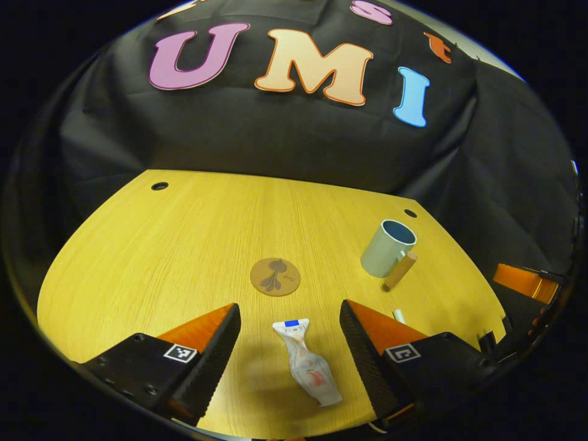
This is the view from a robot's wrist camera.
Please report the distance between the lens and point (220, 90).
41 centimeters
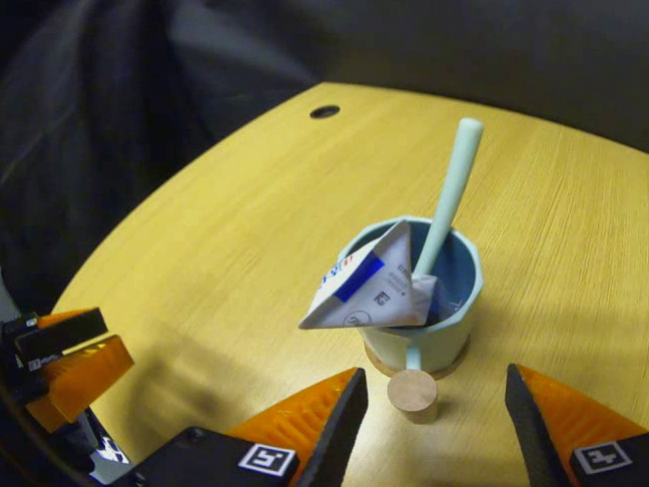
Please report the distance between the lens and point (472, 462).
15 centimeters
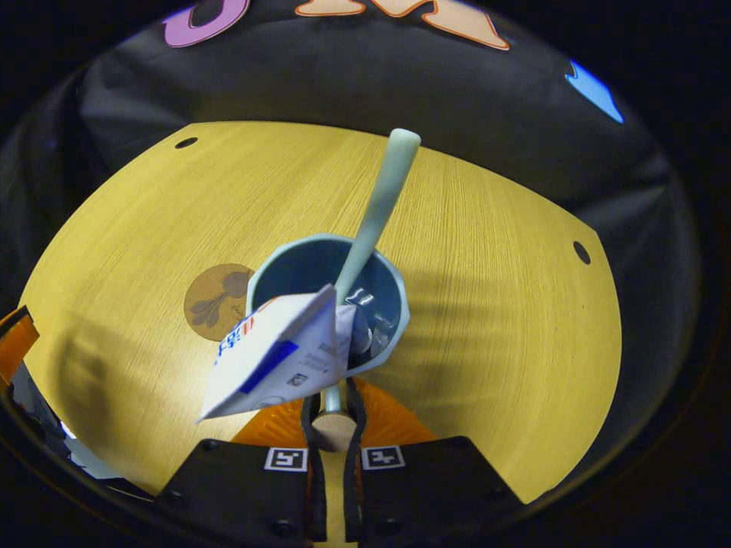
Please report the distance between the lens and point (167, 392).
13 centimeters
